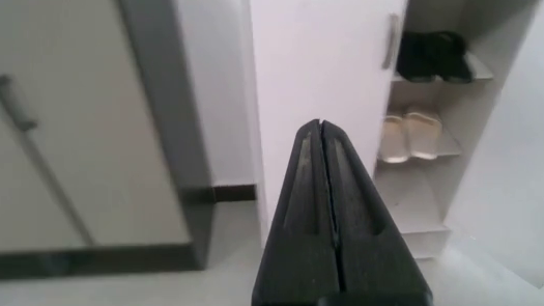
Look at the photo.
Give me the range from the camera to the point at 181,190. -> 73.7 cm
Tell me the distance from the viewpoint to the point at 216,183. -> 105.1 cm
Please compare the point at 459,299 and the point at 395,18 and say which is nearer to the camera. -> the point at 395,18
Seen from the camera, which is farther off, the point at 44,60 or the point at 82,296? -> the point at 82,296
